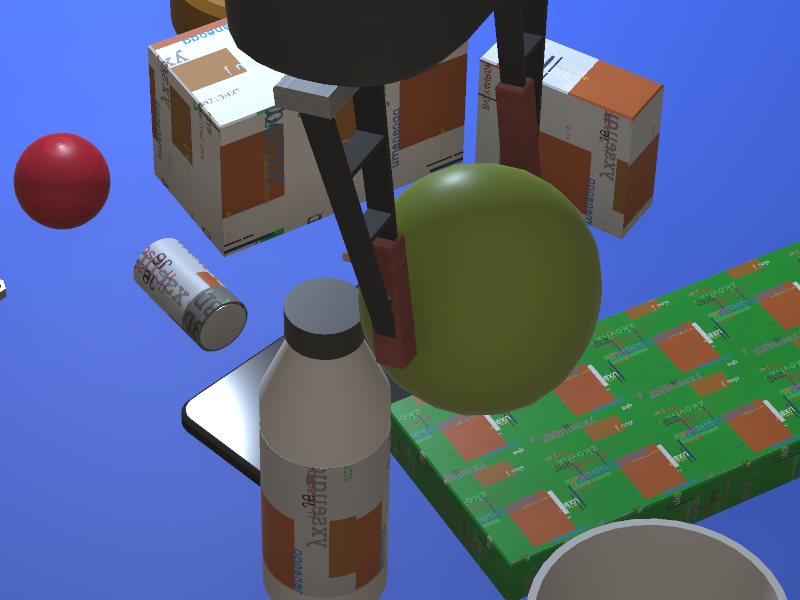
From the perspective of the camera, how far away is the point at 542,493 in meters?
1.177

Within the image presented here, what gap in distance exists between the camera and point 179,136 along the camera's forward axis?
130.2cm

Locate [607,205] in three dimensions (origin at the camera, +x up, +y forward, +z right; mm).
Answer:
(42, 1312, 92)

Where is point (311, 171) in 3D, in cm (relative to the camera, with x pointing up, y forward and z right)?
(5.7, 130.4, -3.9)

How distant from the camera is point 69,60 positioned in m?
1.406

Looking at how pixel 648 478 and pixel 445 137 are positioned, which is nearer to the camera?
pixel 648 478

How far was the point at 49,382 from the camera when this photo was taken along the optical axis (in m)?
1.250

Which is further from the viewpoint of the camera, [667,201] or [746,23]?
[746,23]

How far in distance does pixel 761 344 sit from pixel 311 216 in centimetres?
21.6

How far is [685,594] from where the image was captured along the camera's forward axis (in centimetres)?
106.1

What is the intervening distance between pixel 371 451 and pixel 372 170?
401 millimetres

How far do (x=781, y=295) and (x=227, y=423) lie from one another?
244 millimetres

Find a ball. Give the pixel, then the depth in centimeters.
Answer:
[61,181], 129.0 centimeters

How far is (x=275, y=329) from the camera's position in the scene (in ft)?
4.185

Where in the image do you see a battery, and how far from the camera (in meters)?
[190, 294], 1.255 meters

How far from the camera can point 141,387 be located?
1249 mm

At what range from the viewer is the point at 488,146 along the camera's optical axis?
1332 millimetres

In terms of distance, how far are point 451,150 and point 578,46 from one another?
0.364 feet

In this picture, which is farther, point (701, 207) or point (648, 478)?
point (701, 207)
